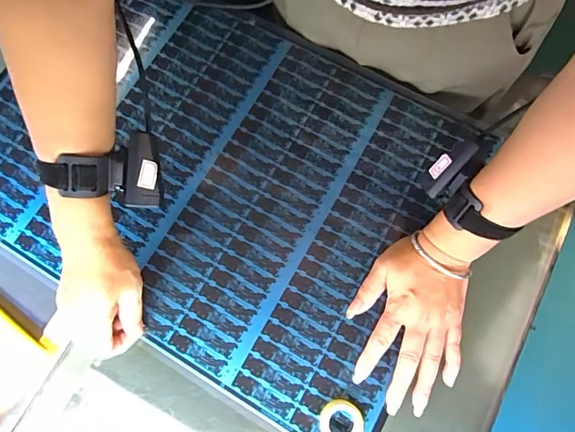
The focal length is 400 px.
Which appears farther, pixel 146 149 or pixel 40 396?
pixel 40 396

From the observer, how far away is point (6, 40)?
28.5 cm

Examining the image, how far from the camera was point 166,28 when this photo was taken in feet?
1.71

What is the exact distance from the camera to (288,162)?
1.539ft

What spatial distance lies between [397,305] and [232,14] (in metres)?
0.42

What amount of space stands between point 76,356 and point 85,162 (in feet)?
0.72

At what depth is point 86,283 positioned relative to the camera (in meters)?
0.36

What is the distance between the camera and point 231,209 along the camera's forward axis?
17.90 inches

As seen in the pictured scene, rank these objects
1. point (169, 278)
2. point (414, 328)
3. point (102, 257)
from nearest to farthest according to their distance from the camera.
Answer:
point (102, 257) → point (414, 328) → point (169, 278)

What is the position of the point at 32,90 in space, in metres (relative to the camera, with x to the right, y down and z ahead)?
(-0.192, -0.095, 0.297)

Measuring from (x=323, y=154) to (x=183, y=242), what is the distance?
19.1 cm

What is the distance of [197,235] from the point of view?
1.469ft

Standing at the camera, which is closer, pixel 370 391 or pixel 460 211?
pixel 460 211

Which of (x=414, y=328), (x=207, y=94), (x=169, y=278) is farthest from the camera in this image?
(x=207, y=94)

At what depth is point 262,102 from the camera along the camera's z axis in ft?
1.61

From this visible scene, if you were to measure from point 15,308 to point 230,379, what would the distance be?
0.815 ft

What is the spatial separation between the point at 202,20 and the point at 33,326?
423 millimetres

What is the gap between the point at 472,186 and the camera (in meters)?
0.35

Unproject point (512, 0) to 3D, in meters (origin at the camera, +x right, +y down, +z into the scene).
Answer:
(0.204, -0.195, 0.358)

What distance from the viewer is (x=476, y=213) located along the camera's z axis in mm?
347

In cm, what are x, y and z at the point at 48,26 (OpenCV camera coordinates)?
(-17.0, -13.5, 27.8)

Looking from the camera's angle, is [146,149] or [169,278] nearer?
[146,149]

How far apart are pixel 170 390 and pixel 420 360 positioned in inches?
9.92
